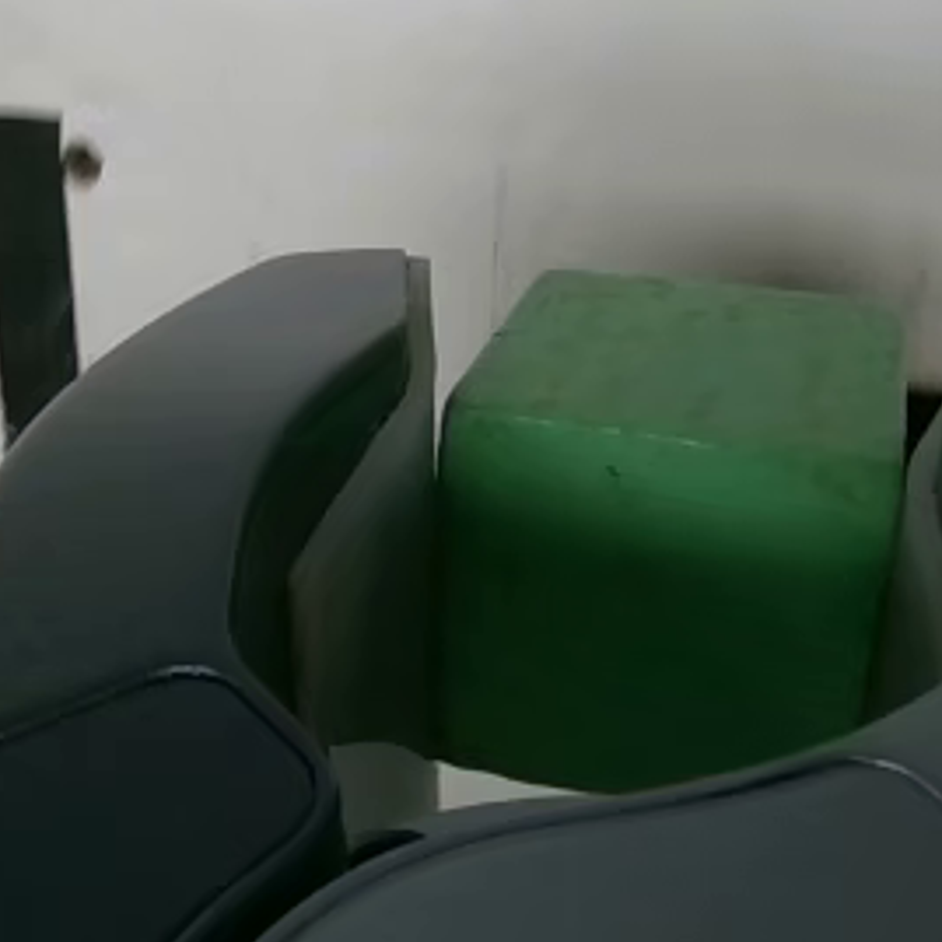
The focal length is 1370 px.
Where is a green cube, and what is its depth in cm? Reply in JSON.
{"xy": [670, 453], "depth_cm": 10.5}
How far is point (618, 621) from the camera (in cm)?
11.2
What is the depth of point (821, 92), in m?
0.24
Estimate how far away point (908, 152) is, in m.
0.25
